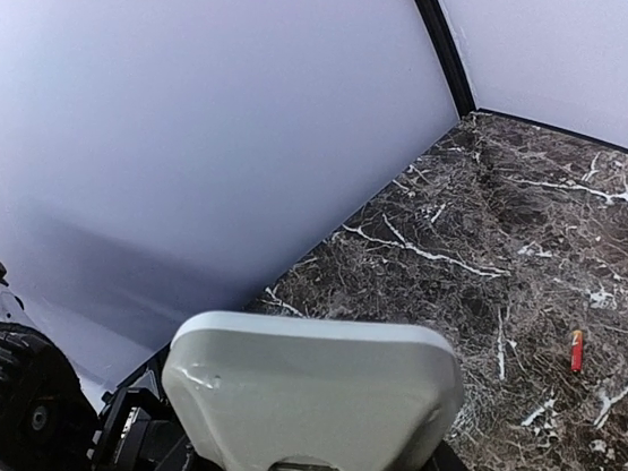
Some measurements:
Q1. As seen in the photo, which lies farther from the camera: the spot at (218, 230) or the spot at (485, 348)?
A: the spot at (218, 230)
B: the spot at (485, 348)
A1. A

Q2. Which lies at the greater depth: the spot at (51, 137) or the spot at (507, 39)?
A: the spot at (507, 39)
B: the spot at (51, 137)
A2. A

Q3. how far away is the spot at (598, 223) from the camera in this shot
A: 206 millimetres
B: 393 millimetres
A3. B

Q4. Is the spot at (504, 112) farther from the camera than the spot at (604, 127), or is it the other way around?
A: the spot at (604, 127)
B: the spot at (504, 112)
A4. B

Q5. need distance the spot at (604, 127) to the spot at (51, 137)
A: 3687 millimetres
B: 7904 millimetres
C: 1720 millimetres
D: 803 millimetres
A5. D

